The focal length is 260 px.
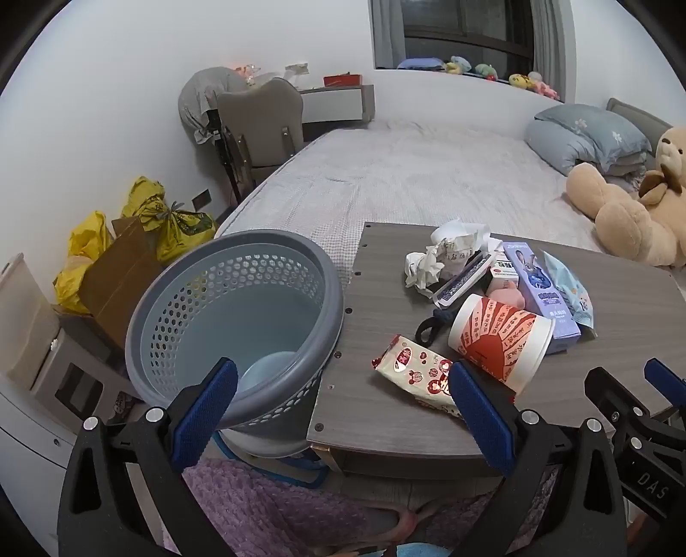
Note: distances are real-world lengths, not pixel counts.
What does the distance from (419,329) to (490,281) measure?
0.349ft

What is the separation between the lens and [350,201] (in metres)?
0.644

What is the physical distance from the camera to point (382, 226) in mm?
383

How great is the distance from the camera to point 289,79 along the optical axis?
1.084 metres

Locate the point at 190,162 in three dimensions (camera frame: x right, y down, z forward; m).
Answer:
(-0.931, -0.761, 1.274)

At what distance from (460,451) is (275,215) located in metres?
0.616

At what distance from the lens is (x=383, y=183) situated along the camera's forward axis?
71.5cm

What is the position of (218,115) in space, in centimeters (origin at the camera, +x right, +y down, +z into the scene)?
(-66.4, -91.8, 107.2)

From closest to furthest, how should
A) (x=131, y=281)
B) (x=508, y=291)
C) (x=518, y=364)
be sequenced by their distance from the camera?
(x=518, y=364)
(x=508, y=291)
(x=131, y=281)

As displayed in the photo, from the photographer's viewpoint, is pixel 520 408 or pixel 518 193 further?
pixel 518 193

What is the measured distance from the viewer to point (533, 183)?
0.747 m

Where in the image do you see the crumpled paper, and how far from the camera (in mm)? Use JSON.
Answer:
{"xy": [446, 253], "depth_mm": 238}

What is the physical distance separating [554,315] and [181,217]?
4.642 ft

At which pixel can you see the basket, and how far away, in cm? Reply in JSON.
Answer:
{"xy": [231, 308], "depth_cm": 40.0}

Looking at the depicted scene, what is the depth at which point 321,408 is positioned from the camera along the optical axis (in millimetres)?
202

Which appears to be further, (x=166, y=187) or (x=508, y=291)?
(x=166, y=187)

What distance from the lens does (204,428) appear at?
0.240ft

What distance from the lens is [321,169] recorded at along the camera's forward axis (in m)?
0.837

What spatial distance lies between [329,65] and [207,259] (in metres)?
1.726
